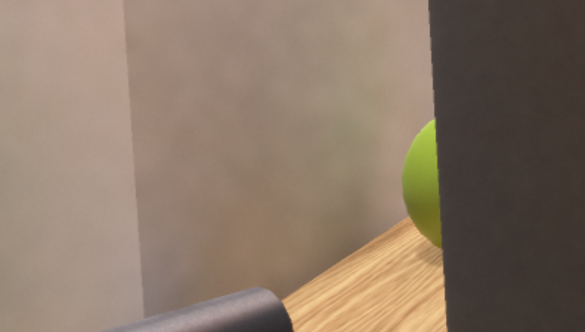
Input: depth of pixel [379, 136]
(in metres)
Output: The z-distance from the camera to pixel [379, 136] is 0.497 meters.
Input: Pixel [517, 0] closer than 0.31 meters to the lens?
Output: yep
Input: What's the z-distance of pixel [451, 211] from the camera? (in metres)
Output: The distance between the lens and pixel [451, 211] is 0.290 meters.
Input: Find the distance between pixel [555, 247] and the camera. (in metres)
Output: The photo places pixel [555, 247] at a depth of 0.246 meters.
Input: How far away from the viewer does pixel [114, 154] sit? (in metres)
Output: The estimated depth of pixel [114, 154] from the camera is 0.313 meters.
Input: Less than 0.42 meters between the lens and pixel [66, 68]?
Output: yep
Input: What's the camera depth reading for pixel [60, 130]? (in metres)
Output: The camera is separated from pixel [60, 130] by 0.320 meters.
